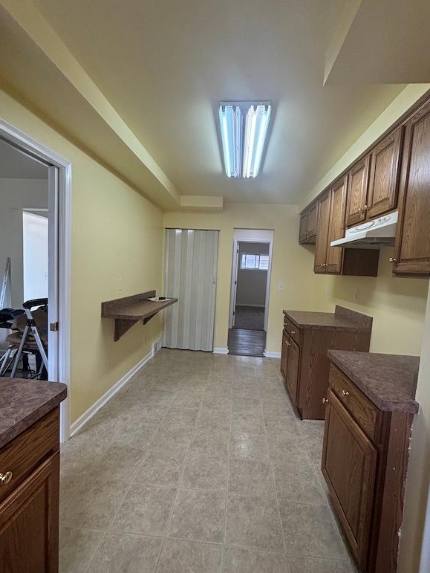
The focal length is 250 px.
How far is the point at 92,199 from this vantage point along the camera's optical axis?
2.16m

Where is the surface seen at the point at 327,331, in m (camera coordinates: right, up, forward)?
(1.03, -0.42, 2.28)

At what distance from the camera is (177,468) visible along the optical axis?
1.73m

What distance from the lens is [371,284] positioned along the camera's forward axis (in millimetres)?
2225

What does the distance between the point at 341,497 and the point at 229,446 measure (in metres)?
0.91

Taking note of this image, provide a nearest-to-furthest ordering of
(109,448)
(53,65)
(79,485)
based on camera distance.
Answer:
(53,65), (79,485), (109,448)

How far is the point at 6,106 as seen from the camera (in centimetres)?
135

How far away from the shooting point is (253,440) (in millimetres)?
2066

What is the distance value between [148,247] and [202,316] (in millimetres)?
1470

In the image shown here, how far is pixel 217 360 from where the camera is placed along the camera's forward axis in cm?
386

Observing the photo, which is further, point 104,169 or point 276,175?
point 276,175

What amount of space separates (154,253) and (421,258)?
3.21 m

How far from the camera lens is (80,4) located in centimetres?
106

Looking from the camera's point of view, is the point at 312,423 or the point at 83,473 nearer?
the point at 83,473

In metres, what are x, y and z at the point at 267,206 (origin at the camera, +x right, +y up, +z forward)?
(0.83, 1.25, 3.95)

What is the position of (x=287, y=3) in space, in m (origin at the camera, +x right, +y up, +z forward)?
(0.29, 1.14, 1.02)

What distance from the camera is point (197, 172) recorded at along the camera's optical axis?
9.29ft

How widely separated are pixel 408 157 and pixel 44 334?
3.32 m

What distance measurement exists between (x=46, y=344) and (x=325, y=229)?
3173 millimetres

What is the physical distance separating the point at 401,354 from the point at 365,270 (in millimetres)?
767

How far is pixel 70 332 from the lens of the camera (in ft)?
6.38

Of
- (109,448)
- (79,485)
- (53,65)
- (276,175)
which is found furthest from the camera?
(276,175)

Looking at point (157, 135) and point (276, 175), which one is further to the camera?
point (276, 175)
